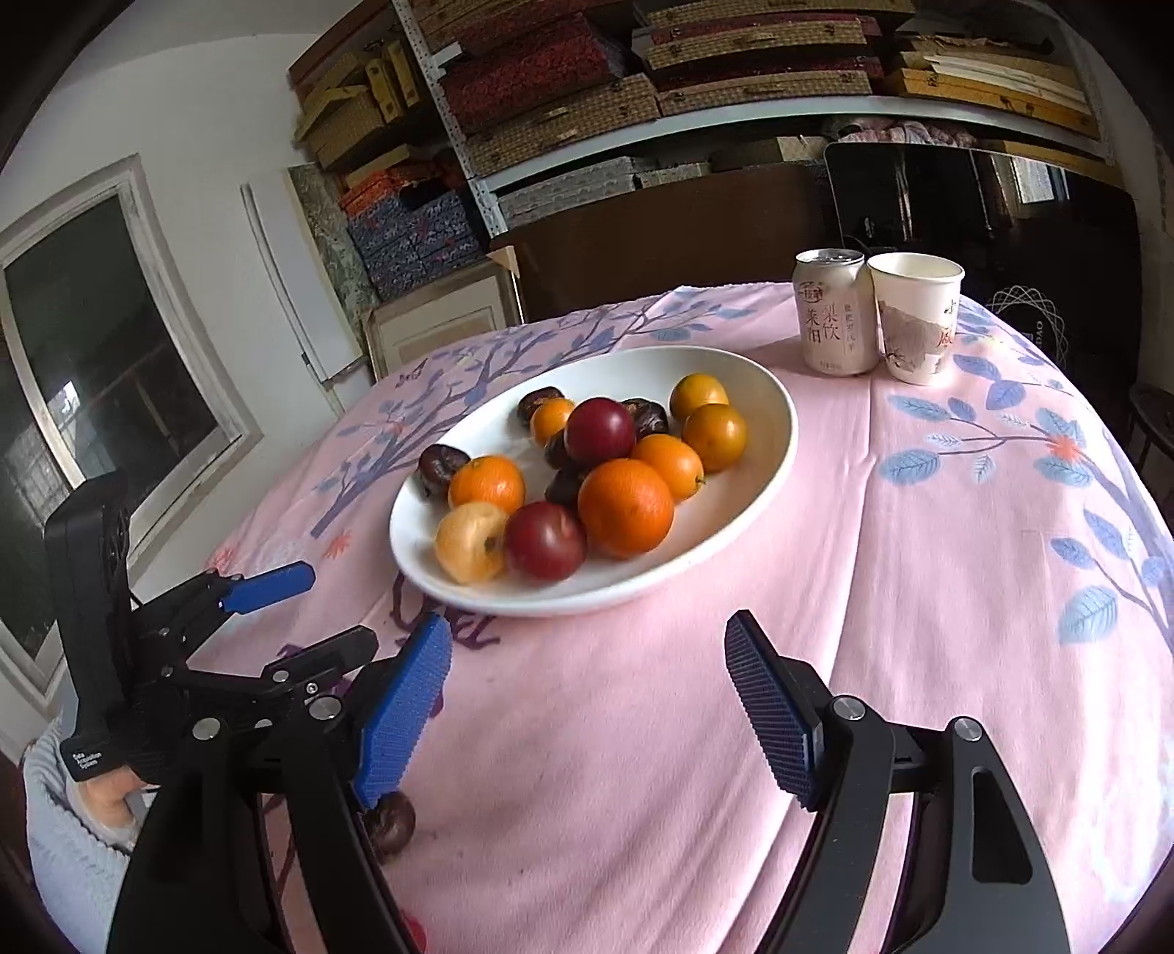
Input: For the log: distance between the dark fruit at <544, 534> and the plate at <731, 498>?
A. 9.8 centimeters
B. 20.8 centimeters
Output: A. 9.8 centimeters
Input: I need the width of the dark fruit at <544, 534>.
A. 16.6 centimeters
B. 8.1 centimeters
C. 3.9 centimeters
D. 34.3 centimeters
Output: C. 3.9 centimeters
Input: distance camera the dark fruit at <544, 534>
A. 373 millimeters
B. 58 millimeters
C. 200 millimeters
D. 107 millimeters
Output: C. 200 millimeters
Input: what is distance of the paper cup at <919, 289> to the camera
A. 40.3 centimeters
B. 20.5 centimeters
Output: B. 20.5 centimeters
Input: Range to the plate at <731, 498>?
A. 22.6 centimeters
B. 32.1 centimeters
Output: A. 22.6 centimeters
